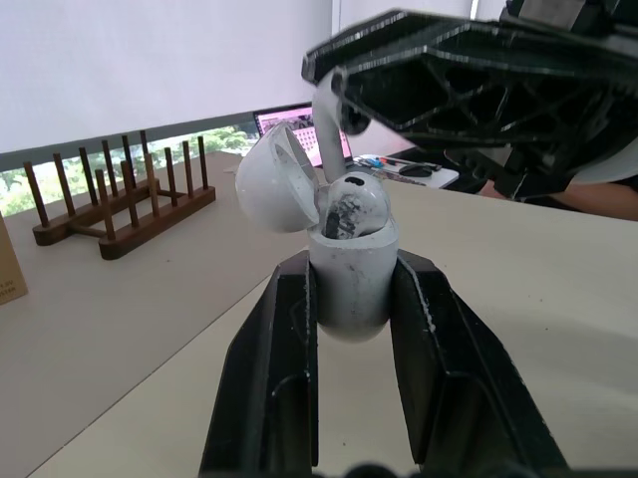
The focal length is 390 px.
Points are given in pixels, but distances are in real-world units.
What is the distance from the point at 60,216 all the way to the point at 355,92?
49.1 centimetres

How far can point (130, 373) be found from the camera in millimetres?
268

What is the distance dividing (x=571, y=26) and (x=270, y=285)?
9.6cm

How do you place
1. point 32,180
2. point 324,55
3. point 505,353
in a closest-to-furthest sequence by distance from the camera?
1. point 505,353
2. point 324,55
3. point 32,180

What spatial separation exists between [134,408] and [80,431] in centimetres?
3.0

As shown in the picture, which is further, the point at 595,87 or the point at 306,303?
the point at 595,87

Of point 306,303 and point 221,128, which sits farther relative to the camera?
point 221,128

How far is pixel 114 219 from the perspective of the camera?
1.608ft

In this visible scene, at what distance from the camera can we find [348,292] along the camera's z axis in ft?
0.269

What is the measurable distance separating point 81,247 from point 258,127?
0.688 m

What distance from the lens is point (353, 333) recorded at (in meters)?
0.088

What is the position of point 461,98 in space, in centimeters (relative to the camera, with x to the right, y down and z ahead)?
(3.0, -3.0, 8.3)

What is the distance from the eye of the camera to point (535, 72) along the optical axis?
3.26 inches

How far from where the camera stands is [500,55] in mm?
82

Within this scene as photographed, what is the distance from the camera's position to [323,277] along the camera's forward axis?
0.271ft

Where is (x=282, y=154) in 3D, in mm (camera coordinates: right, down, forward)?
(-7, -17, 77)

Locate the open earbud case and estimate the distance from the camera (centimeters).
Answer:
(352,298), 8.3 centimeters

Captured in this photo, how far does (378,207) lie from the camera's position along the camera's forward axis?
81 millimetres
